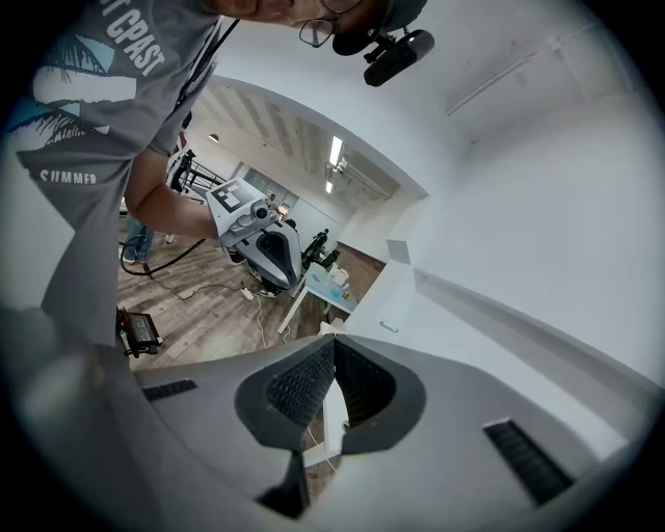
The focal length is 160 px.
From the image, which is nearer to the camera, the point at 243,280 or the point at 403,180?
the point at 403,180

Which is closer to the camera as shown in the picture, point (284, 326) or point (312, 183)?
point (284, 326)

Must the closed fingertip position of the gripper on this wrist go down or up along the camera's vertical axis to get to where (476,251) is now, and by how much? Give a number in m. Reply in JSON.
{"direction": "up", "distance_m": 0.116}

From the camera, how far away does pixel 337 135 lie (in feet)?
3.738

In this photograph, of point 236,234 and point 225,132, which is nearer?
point 236,234

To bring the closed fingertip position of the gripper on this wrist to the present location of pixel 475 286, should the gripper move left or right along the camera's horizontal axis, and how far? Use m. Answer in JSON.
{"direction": "right", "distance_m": 0.714}

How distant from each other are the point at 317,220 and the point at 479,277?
500.2 cm

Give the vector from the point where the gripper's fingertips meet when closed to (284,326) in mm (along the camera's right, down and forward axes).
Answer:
(-595, 704, 1636)

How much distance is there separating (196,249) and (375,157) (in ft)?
9.016

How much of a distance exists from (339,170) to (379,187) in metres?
1.053

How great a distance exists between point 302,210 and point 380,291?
14.633 feet

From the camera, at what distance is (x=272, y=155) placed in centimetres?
465.6

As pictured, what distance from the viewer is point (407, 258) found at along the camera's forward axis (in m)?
1.246

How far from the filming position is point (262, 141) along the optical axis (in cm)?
447.9

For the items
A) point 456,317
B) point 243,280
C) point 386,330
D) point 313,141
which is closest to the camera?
point 456,317

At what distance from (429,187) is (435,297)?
0.902m

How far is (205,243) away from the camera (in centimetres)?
235.5

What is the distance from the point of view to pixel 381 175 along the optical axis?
2.904m

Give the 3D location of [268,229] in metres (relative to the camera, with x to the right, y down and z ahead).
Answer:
(-0.112, -0.057, 0.252)

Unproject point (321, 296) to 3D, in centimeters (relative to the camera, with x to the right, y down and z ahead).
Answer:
(-14.7, 36.8, 168.8)

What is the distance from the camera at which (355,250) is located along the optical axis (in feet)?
10.744

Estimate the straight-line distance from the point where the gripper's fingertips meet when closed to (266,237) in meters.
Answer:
0.202

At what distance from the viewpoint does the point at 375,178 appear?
2908 millimetres

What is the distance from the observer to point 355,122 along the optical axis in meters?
0.989

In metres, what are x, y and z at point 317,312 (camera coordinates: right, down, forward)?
(-0.330, 0.921, 2.851)

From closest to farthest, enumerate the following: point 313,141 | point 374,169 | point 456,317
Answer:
point 456,317 → point 374,169 → point 313,141

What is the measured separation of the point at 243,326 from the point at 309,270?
1.084 metres
